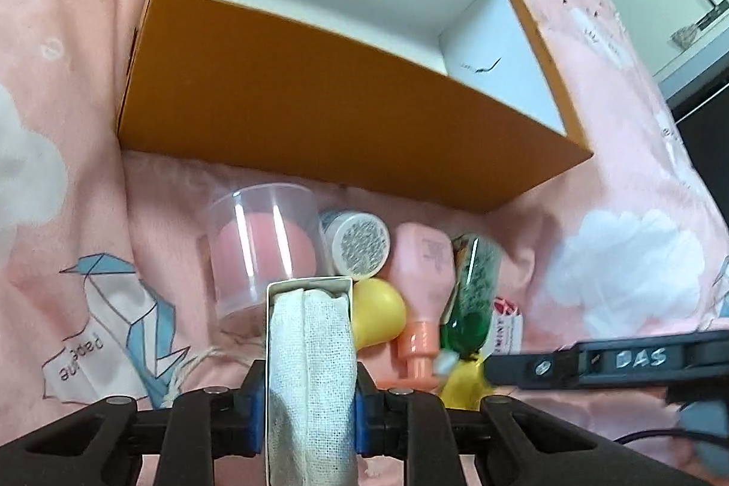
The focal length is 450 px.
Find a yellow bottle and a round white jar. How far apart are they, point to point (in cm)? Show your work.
Yellow bottle: pixel (377, 312), depth: about 24.5 cm
Round white jar: pixel (359, 244), depth: about 26.1 cm
Offset in the image plane: about 3.9 cm
Depth offset = 26.1 - 24.5 = 1.6 cm
Distance = sqrt(offset in the image plane^2 + depth offset^2) = sqrt(3.9^2 + 1.6^2) = 4.2 cm
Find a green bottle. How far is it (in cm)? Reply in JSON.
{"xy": [473, 297], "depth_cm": 27.2}
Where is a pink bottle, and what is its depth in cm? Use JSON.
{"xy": [422, 285], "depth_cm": 26.4}
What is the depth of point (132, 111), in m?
0.203
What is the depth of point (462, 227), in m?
0.338
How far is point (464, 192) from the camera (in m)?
0.320
